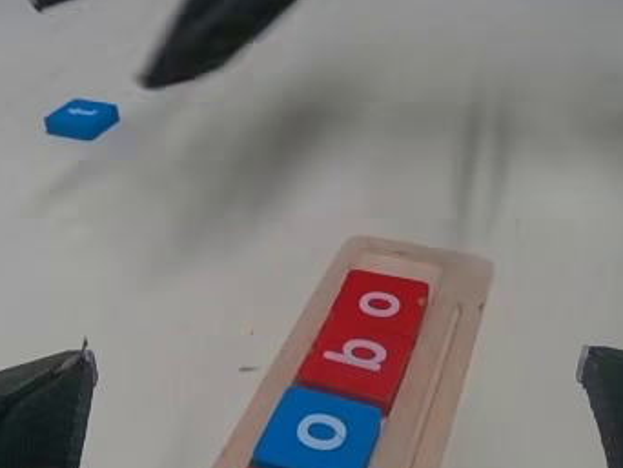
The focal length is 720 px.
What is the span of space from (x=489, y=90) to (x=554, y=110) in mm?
41

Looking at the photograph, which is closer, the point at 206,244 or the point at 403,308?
the point at 403,308

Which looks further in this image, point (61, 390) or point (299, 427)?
point (299, 427)

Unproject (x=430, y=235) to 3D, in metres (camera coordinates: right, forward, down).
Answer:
(0.050, 0.304, 0.001)

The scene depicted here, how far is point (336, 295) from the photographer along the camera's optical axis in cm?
26.3

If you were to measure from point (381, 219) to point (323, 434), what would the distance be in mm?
135

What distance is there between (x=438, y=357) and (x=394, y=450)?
0.045 metres

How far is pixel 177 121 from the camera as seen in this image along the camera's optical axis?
15.79 inches

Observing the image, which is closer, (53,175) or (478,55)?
(53,175)

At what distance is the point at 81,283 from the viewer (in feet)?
0.903

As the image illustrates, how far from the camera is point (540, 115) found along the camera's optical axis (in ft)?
1.327

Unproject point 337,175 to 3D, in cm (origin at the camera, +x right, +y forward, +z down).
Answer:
(1.2, 34.8, -2.7)

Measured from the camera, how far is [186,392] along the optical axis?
0.227 meters

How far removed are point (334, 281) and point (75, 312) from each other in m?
0.097

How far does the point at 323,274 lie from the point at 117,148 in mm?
152

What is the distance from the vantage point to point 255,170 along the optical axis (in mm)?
351

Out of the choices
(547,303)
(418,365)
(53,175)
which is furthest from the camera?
(53,175)

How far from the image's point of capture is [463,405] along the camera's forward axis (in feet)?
0.729

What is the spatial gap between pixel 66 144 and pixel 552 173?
246 mm

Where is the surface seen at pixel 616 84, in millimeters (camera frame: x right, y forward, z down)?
(180, 441, -88)

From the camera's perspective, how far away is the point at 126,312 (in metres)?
0.261

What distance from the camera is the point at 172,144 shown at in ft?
1.237

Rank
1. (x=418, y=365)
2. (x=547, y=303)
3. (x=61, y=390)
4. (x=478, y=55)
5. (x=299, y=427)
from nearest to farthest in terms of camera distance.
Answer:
(x=61, y=390) → (x=299, y=427) → (x=418, y=365) → (x=547, y=303) → (x=478, y=55)
